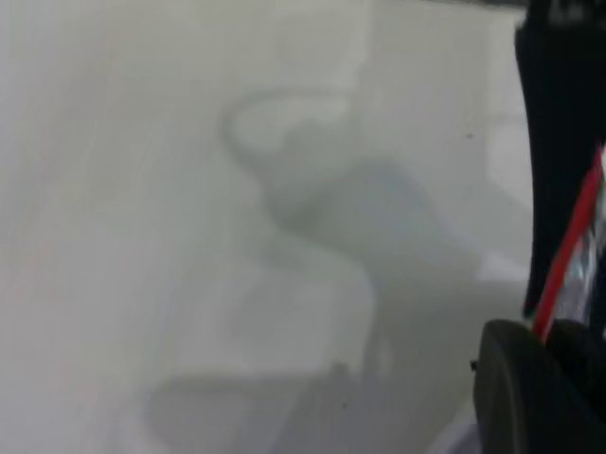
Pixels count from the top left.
**Question:** Distance from the spot at pixel <95, 56> to the spot at pixel <3, 202>?
A. 15.4 centimetres B. 4.9 centimetres C. 8.7 centimetres
**Answer:** C. 8.7 centimetres

**Question:** Say the depth of the spot at pixel <286, 286>.
A. 9.0 centimetres B. 12.8 centimetres C. 26.2 centimetres D. 18.3 centimetres
**Answer:** C. 26.2 centimetres

**Question:** Would you say the spot at pixel <193, 341> or the spot at pixel <312, 108> is farther from the camera?
A. the spot at pixel <193, 341> B. the spot at pixel <312, 108>
**Answer:** B. the spot at pixel <312, 108>

**Question:** How far away does the spot at pixel <95, 56> sit from the point where this was shot?
A. 19.1 centimetres B. 29.5 centimetres C. 45.5 centimetres
**Answer:** B. 29.5 centimetres

